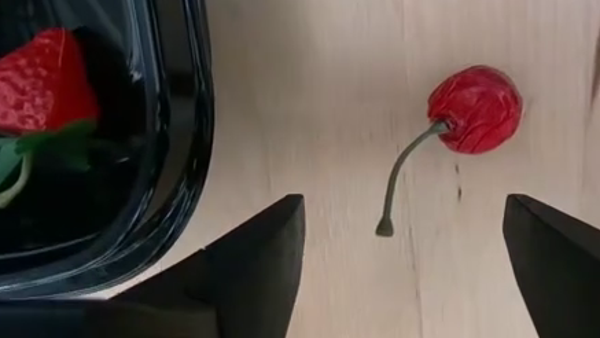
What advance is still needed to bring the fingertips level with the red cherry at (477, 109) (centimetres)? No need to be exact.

around 1 centimetre

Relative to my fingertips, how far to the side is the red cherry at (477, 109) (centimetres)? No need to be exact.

right 2 centimetres

